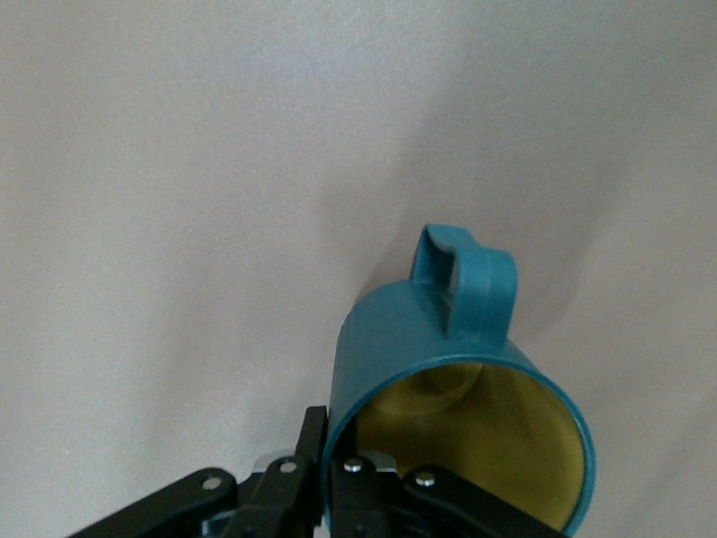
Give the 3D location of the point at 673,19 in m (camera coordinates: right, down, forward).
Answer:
(0.131, -0.105, 0.180)

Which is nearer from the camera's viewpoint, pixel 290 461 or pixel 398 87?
pixel 290 461

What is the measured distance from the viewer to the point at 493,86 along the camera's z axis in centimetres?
18.9

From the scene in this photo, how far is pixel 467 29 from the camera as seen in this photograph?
0.600ft

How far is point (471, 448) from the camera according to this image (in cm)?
18.7

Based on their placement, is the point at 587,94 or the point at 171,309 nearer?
the point at 587,94

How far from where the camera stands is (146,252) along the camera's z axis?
0.697ft

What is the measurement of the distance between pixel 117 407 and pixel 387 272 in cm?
16.4

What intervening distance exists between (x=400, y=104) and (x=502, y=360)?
0.411ft

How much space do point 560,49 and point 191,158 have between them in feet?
0.560

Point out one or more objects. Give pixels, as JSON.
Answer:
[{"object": "cup", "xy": [447, 381]}]

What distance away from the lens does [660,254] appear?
0.208 metres

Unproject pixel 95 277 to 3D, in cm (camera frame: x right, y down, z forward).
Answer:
(-13.3, 0.3, 21.5)

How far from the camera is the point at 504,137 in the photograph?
0.640ft

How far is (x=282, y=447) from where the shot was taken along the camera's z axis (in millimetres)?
239

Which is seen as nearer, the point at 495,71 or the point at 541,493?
the point at 541,493

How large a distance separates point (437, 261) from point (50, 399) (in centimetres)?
22.0

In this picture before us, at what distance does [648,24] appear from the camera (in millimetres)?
181
